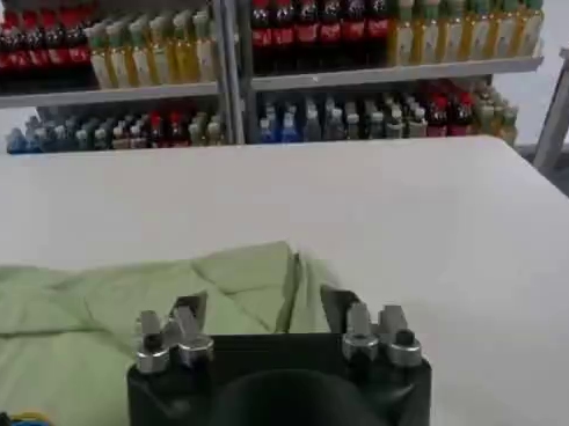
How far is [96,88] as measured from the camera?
4.217 feet

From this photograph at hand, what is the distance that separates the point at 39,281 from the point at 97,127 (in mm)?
1240

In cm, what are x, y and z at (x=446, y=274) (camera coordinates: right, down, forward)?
(14.6, 5.6, 35.6)

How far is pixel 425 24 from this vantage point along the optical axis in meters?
1.179

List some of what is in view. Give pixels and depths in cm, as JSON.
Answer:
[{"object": "shirt", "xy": [56, 318], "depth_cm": 32.3}]

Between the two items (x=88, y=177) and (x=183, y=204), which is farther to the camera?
(x=88, y=177)

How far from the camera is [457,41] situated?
1202 millimetres

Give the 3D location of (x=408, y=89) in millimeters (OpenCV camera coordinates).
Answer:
(454, -454, 1458)

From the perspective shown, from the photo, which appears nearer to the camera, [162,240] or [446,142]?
[162,240]

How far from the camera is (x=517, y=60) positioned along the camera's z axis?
47.75 inches

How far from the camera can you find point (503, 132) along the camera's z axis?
1328mm

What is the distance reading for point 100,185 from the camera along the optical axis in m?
0.535

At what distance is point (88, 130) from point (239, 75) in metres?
0.637

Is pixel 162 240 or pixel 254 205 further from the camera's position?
pixel 254 205

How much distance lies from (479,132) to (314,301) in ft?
4.026

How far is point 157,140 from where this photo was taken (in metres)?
1.363

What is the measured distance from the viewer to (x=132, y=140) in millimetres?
1363

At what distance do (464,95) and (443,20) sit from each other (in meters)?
0.275
